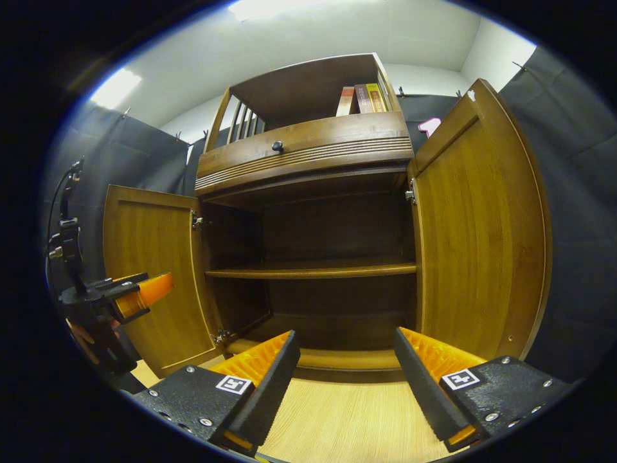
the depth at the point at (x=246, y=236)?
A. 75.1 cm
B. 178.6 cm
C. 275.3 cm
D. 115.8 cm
A.
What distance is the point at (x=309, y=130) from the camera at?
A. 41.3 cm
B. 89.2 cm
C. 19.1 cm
A.
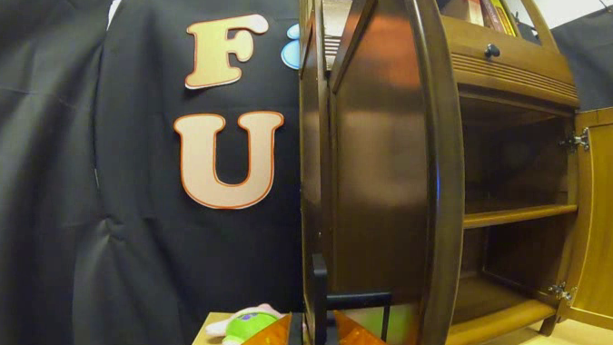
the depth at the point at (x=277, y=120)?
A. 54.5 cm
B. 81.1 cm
B.
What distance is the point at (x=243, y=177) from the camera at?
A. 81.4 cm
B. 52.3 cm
A.
